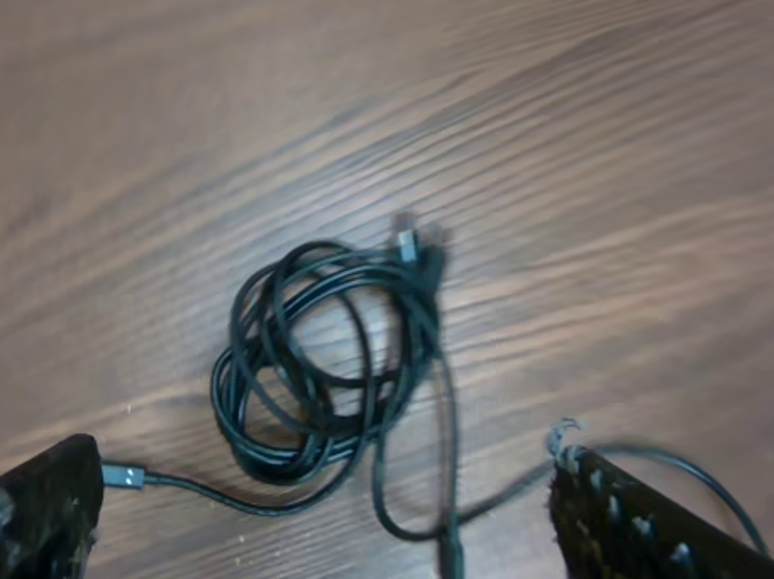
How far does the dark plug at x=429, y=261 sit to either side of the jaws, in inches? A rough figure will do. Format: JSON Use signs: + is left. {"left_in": -2}
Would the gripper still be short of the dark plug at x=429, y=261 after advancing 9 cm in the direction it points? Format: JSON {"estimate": true}
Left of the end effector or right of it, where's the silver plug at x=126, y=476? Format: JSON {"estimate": "left"}
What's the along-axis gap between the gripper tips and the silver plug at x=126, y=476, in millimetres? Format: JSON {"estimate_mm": 129}
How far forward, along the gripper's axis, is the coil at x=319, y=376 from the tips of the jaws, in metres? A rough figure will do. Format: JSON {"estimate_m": 0.16}
